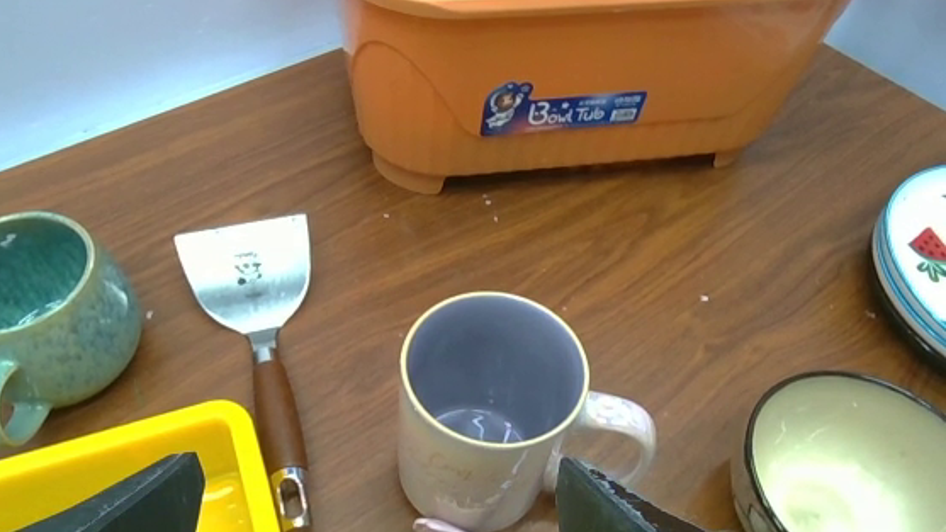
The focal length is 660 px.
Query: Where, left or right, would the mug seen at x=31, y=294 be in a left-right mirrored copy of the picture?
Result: Right
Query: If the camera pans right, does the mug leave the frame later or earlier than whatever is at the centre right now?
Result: Earlier
